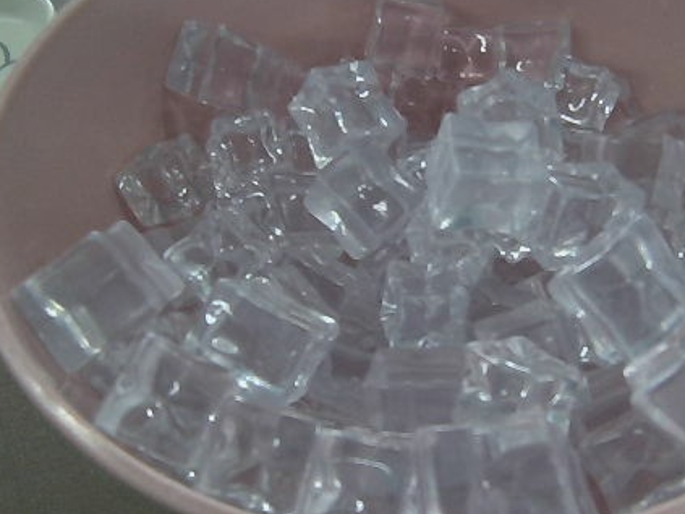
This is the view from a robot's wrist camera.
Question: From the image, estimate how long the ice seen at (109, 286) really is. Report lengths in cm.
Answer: Approximately 3.0 centimetres.

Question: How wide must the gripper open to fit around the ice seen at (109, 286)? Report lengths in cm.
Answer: Approximately 2.0 centimetres.

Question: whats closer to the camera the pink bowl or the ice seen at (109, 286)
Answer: The ice.

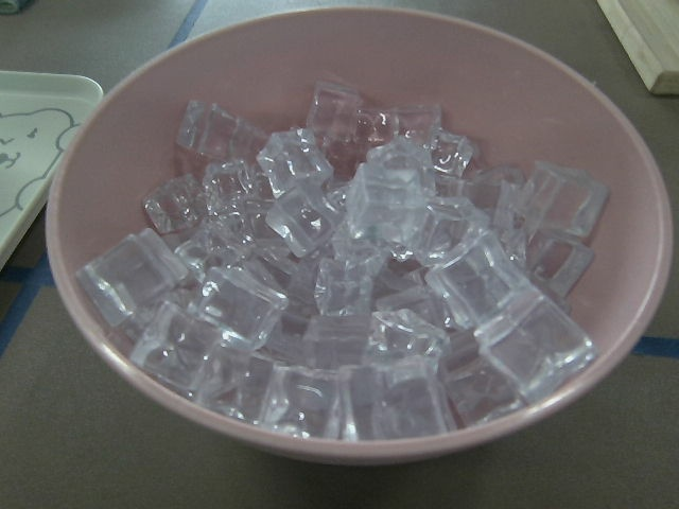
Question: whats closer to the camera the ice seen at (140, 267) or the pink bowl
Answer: The ice.

